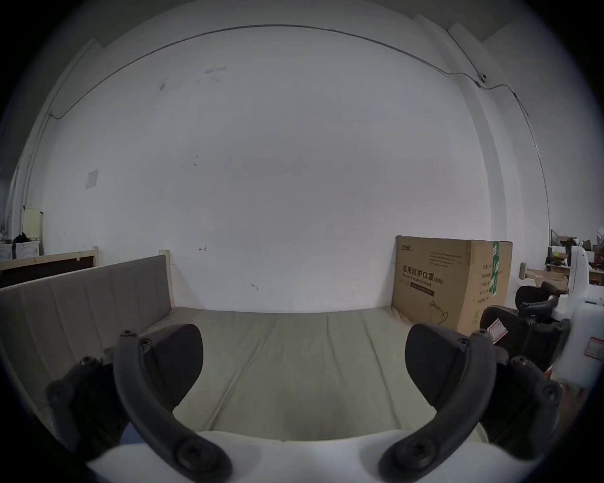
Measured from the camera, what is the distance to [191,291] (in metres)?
1.03

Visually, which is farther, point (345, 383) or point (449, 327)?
point (449, 327)

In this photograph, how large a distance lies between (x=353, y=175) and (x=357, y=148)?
203mm

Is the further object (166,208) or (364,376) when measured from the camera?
(166,208)

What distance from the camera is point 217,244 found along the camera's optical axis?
103.9 cm

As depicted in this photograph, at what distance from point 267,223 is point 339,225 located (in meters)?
0.44

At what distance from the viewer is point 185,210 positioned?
100.7cm

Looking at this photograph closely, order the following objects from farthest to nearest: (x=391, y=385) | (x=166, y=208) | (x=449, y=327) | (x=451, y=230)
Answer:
1. (x=451, y=230)
2. (x=166, y=208)
3. (x=449, y=327)
4. (x=391, y=385)

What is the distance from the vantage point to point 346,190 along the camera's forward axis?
1.10 metres

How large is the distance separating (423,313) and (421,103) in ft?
5.72

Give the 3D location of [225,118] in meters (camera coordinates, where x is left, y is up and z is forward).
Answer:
(0.529, 0.851, 0.997)

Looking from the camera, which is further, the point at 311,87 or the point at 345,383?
the point at 311,87

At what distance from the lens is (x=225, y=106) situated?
0.99 metres

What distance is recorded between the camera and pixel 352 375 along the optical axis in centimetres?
51.5

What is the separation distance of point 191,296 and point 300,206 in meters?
0.93

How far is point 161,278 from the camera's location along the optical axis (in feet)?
2.90

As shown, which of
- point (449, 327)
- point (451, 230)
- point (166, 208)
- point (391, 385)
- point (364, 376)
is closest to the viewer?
point (391, 385)

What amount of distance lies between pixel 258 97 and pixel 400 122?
1099mm

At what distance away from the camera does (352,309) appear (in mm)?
1129

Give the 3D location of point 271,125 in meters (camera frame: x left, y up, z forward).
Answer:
(0.199, 0.764, 1.032)

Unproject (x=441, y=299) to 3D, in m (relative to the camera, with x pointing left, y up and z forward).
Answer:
(-0.687, -0.289, 0.694)

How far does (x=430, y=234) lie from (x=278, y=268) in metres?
1.14

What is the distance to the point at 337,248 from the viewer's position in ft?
3.63
